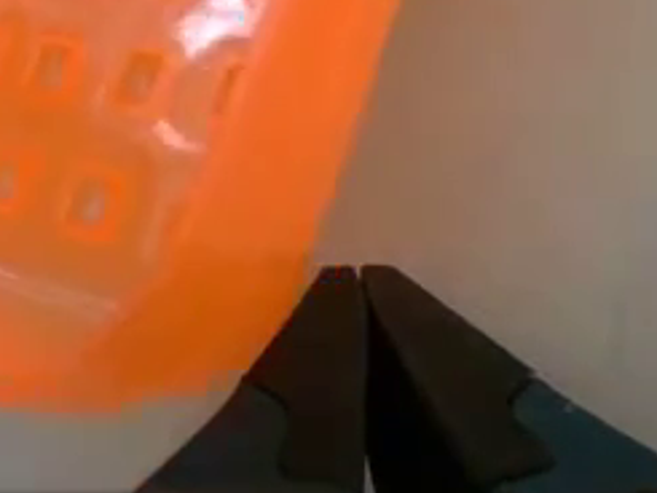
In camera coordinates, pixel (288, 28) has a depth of 0.121 m.
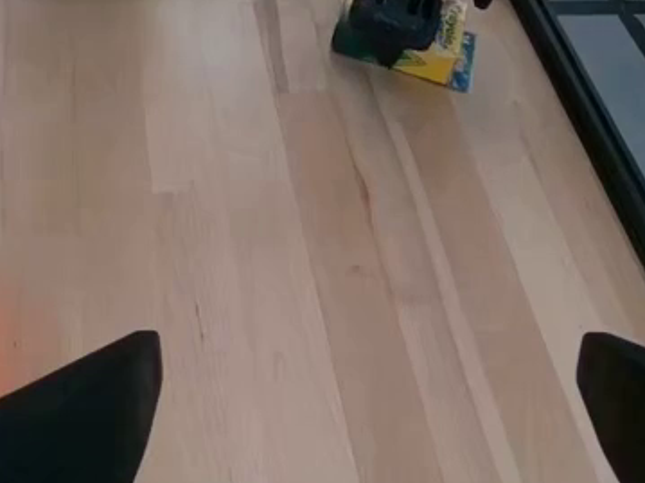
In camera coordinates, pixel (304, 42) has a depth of 0.481 m.
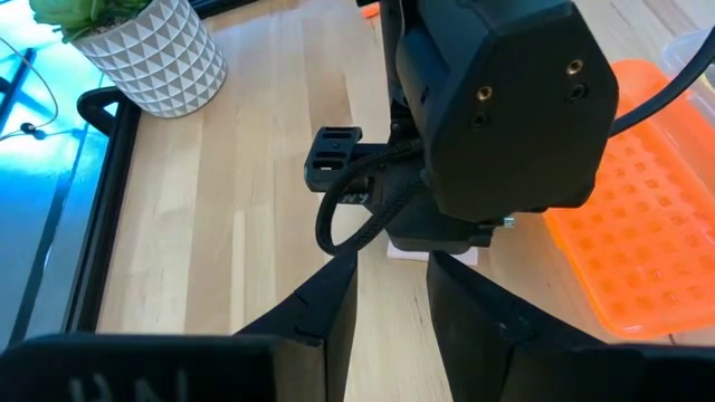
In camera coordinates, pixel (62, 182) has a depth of 1.869 m.
